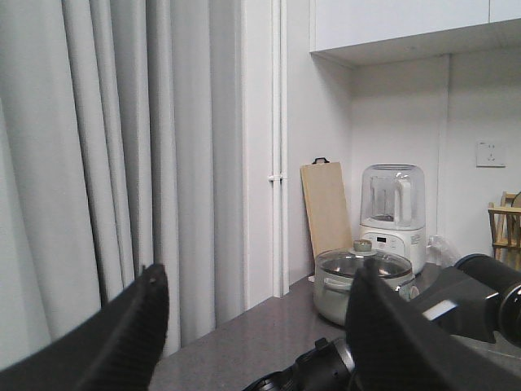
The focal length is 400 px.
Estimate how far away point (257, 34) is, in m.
1.086
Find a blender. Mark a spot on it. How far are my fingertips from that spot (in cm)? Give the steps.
Where the fingertips would meet: at (259, 293), depth ≈ 11.6 cm
Blender: at (394, 208), depth ≈ 135.7 cm
Ahead = object depth - fingertip depth = 135.7 - 11.6 = 124.1 cm
Right of the fingertips ≈ 45.0 cm
Down from the fingertips ≈ 6.4 cm
Distance = √(ahead² + right² + down²) = √(124.1² + 45.0² + 6.4²) = 132.2 cm
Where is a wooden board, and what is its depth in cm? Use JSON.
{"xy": [325, 208], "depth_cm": 137.1}
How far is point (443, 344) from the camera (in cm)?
7.7
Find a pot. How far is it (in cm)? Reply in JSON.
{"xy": [332, 299], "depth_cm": 98.0}
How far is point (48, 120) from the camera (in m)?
0.659
